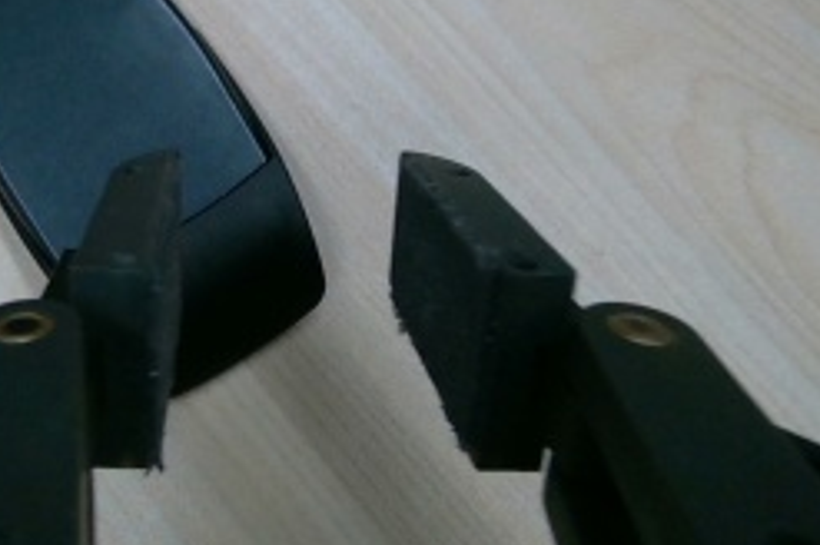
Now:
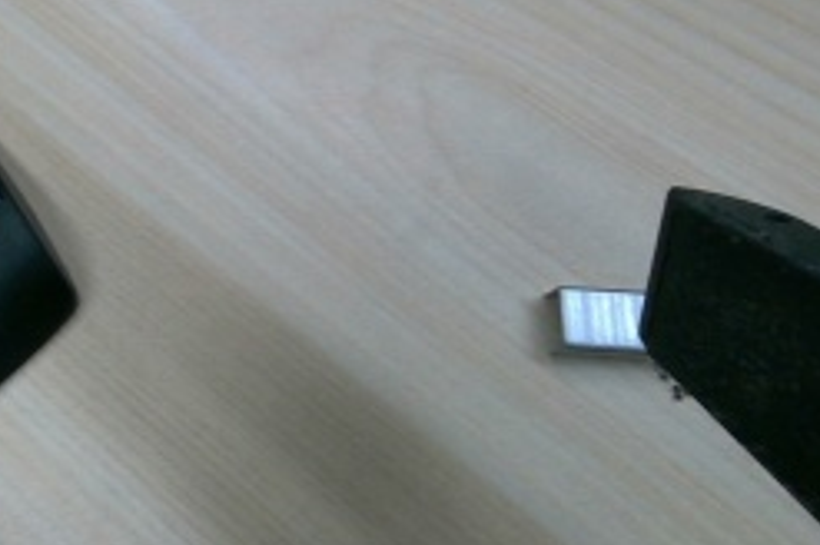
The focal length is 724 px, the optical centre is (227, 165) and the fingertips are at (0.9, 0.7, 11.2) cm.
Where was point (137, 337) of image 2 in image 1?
[384, 349]
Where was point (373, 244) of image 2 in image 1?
[669, 300]
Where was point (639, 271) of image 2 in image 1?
out of view
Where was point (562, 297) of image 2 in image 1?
out of view
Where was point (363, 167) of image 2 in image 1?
[668, 211]
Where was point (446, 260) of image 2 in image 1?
[753, 339]
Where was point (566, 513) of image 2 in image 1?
out of view
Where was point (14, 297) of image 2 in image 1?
[263, 275]
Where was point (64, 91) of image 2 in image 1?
[328, 45]
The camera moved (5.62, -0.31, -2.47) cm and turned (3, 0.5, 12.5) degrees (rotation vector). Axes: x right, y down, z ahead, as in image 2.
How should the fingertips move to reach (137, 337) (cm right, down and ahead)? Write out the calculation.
In image 1: (384, 349)
Lens distortion: small
Corrected for the turn = (384, 349) rotated by (-3, -0.5, -12.5) degrees = (420, 351)
Parallax in x = 420 - 137 = 283 px
Pixels from centre = 420 - 227 = 193 px
Depth = (focal length * move right - pixels from centre * move ahead) / parallax = (724 * 5.62 - 193 * (-2.47)) / 283 = (4068.88 - (-476.71)) / 283 = 4545.59 / 283 = 16.1 cm
Right of the camera = (x - centre x) * depth / focal length = (137 - 227) * 16.1 / 724 = -2.0 cm
Down from the camera = (y - centre y) * depth / focal length = (337 - 165) * 16.1 / 724 = 3.8 cm
From the fingertips = (right, down, depth) - fingertips = (-2.0, 3.8, 16.1) - (0.9, 0.7, 11.2) = (-2.9, 3.1, 4.9) cm
Between the fingers? no
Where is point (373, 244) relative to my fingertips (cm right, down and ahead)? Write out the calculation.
In image 1: (669, 300)
Lens distortion: small
Corrected for the turn = (669, 300) rotated by (-3, -0.5, -12.5) degrees = (687, 240)
Parallax in x = 687 - 373 = 314 px
Pixels from centre = 687 - 227 = 460 px
Depth = (focal length * move right - pixels from centre * move ahead) / parallax = (724 * 5.62 - 460 * (-2.47)) / 314 = (4068.88 - (-1136.2)) / 314 = 5205.08 / 314 = 16.6 cm
Right of the camera = (x - centre x) * depth / focal length = (373 - 227) * 16.6 / 724 = 3.3 cm
Down from the camera = (y - centre y) * depth / focal length = (244 - 165) * 16.6 / 724 = 1.8 cm
From the fingertips = (right, down, depth) - fingertips = (3.3, 1.8, 16.6) - (0.9, 0.7, 11.2) = (2.4, 1.1, 5.4) cm
Between the fingers? no
